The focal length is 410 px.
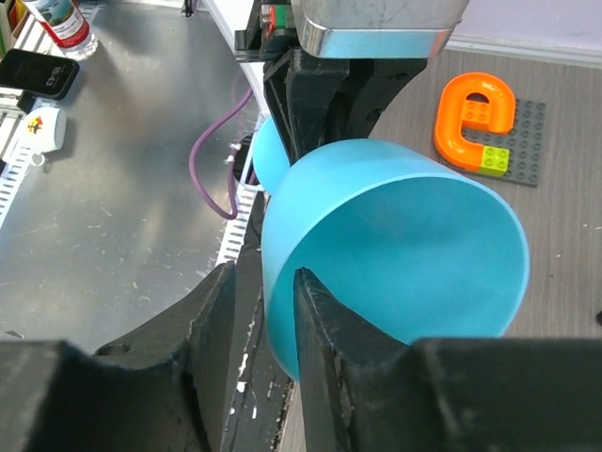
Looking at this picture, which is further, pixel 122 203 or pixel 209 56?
pixel 209 56

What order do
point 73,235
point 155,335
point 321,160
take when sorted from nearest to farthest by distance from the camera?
point 155,335 → point 321,160 → point 73,235

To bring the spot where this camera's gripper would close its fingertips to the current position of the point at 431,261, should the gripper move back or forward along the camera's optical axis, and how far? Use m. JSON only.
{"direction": "forward", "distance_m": 0.025}

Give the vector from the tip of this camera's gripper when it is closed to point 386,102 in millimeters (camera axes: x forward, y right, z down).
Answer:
(41, 53, -74)

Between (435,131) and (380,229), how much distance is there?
0.427 m

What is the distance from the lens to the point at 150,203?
57.4 cm

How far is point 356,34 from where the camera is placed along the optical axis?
4.27 inches

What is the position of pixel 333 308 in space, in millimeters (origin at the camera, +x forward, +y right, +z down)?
(101, 8, 20)

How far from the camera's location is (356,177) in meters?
0.119

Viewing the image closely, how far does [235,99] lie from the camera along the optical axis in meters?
0.621

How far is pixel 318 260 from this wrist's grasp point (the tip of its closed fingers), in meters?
0.051

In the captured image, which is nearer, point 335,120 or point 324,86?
point 324,86

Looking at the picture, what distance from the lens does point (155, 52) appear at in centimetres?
65.6

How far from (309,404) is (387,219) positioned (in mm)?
108

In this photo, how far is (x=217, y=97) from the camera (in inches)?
24.57

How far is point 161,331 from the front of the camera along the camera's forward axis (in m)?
0.082

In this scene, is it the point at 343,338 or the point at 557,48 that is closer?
the point at 343,338

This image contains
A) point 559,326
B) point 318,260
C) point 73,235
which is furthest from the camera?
point 73,235

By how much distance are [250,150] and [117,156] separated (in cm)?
20.6

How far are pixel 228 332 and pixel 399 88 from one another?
0.125 meters

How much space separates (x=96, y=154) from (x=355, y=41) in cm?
59.4

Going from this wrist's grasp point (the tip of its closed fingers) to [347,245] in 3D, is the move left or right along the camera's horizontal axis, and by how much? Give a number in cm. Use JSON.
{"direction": "right", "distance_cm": 3.7}

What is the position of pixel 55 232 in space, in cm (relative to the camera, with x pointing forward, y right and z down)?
(56.5, -35.9, 0.9)

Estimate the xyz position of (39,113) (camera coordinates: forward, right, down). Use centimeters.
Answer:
(59.5, -40.5, -17.4)

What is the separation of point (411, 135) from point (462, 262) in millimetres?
466

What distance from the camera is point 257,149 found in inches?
10.43

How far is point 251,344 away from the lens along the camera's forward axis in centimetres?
51.1
